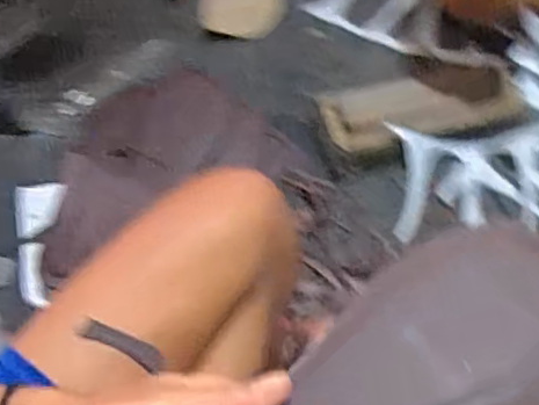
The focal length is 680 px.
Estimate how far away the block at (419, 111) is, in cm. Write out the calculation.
Endpoints: (325, 130), (516, 90)
True size ≈ 23.1 cm
Apparent size = √((516 - 325)² + (130 - 90)²) = 195 px
Distance from the camera = focal length · true size / apparent size = 680 · 23.1 / 195 = 80.6 cm
